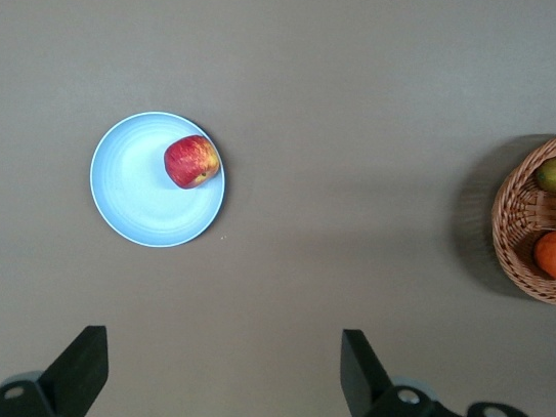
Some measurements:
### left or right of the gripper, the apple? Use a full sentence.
Relative to my fingers, the apple is on my left.

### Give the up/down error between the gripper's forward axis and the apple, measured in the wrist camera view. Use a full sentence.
Measured in the wrist cam image, the apple's vertical distance from the end effector's aim line is 0.089 meters up.

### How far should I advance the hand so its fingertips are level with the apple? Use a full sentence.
The remaining forward travel before the fingers are even with the apple is 0.368 meters.

